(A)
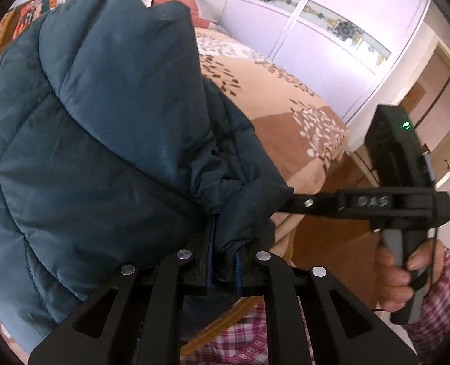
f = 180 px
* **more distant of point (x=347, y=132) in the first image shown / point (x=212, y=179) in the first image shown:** Point (x=347, y=132) in the first image shown.
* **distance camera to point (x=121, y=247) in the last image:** 3 inches.
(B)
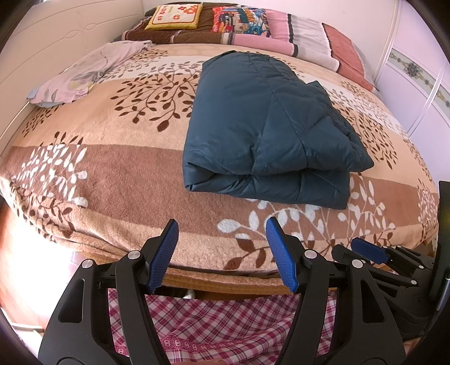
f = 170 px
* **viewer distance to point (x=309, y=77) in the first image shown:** 49 inches.
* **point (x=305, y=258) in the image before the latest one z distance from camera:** 38 inches.
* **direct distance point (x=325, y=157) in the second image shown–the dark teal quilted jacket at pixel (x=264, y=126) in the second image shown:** 3 inches.
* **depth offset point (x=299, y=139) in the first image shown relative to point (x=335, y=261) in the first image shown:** -25 inches.
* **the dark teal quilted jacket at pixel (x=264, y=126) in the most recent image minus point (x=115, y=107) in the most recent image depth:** -7 inches.
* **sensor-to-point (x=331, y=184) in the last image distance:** 9 inches.
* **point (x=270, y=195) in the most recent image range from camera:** 9 inches.
